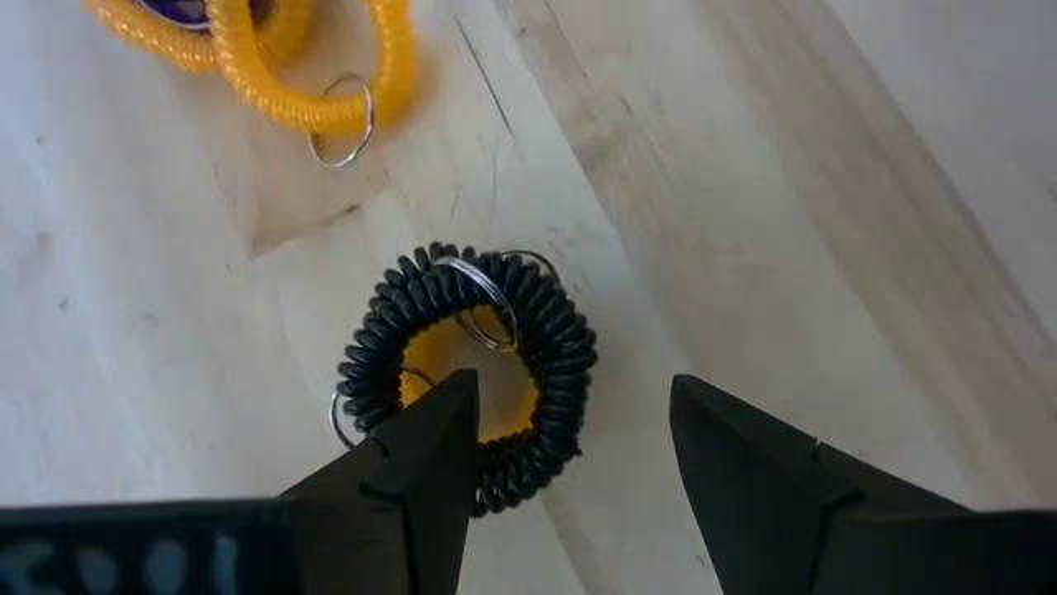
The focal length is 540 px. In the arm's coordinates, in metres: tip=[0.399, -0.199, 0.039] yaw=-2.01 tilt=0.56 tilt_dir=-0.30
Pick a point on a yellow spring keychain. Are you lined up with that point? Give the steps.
Yellow spring keychain: pixel (240, 48)
Going straight down, the gripper lands at: (582, 396)
Offset right in the image: about -0.083 m
Offset up in the image: about 0.085 m
Image right, in the arm's axes = (cos(yaw), sin(yaw)) = (cos(-2.01), sin(-2.01)) = (-0.425, -0.905)
Image up, in the arm's axes = (-sin(yaw), cos(yaw)) = (0.905, -0.425)
Move = offset right * image right + offset up * image up = -0.083 * (-0.425, -0.905) + 0.085 * (0.905, -0.425) = (0.112, 0.039) m
Goal = tip + move = (0.399, -0.199) + (0.112, 0.039) = (0.511, -0.160) m
Distance to move = sqrt(0.112^2 + 0.039^2) = 0.119 m
Lined up (within 0.02 m)? 0.119 >= 0.02, so no
